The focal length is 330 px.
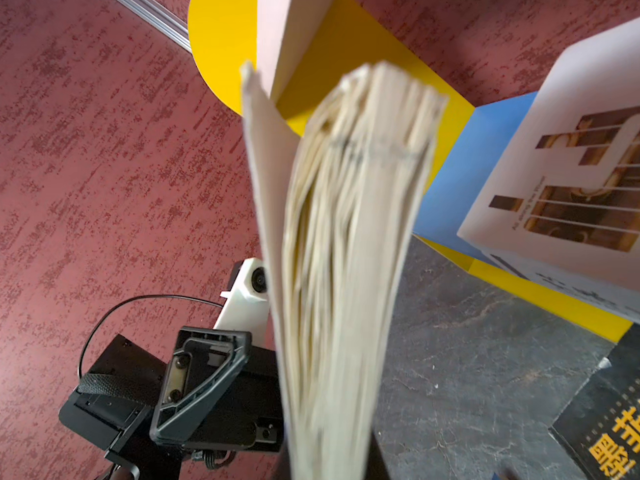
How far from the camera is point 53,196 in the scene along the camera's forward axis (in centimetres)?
61.4

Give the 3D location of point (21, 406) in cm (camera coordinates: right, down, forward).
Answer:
(-49.4, 25.7, 56.4)

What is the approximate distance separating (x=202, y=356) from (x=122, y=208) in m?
0.538

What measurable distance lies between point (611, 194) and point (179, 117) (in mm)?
742

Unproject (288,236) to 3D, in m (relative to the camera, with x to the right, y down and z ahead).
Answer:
(-0.006, -0.001, 0.068)

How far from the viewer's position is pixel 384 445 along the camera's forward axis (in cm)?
54.4

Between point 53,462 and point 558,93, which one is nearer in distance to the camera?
point 558,93

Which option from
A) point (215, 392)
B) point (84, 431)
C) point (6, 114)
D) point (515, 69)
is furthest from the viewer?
point (6, 114)

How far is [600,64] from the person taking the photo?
0.227 meters

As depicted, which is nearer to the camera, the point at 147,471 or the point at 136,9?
the point at 147,471

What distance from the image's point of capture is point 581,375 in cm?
34.5

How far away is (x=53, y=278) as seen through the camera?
1.965 ft

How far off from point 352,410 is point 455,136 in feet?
1.648

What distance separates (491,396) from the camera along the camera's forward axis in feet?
1.381

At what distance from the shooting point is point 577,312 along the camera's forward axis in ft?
1.215

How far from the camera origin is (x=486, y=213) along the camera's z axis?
26.0cm

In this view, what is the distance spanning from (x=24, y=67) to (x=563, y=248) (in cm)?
87.4

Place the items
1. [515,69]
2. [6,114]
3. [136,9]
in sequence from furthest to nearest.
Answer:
[136,9] → [6,114] → [515,69]

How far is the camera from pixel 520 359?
40.9 centimetres

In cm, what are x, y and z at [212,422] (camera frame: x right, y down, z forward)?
(-7.2, 11.5, 22.9)

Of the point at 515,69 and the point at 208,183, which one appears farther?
the point at 208,183

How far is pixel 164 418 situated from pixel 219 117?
26.15 inches

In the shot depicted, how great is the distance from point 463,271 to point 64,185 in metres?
0.737
